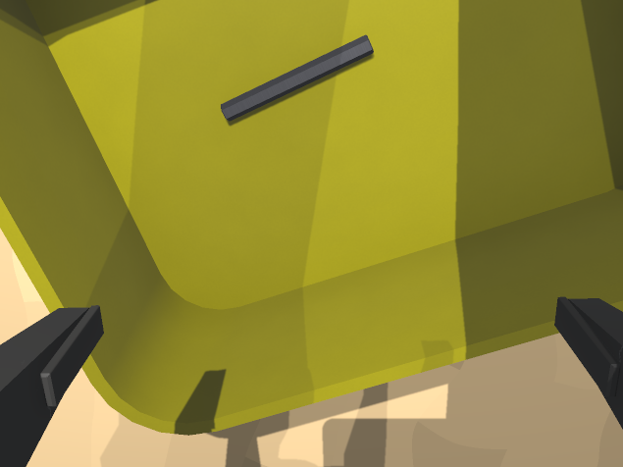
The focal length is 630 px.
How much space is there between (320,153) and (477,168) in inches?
2.69

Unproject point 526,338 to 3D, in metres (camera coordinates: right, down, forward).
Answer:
(0.072, 0.035, 0.210)

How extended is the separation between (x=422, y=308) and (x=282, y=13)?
12.8 centimetres

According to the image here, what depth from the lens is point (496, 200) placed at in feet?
0.911

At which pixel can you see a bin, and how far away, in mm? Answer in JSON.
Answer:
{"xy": [336, 178], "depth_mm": 275}

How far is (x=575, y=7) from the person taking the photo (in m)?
0.247

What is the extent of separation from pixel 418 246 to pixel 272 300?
2.83 inches

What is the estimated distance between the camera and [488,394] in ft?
1.052

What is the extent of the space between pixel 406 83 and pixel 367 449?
7.58 inches

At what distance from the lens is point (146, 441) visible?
1.099 feet

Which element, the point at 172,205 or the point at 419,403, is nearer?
the point at 172,205

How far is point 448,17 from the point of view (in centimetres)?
24.9

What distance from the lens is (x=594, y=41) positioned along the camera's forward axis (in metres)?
0.252

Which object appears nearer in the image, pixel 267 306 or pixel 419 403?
pixel 267 306

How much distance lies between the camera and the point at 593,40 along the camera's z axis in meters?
0.251

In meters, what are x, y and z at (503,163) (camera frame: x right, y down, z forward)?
(0.083, -0.030, 0.271)

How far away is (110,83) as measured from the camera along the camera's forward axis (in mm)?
261

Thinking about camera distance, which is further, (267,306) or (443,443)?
(443,443)
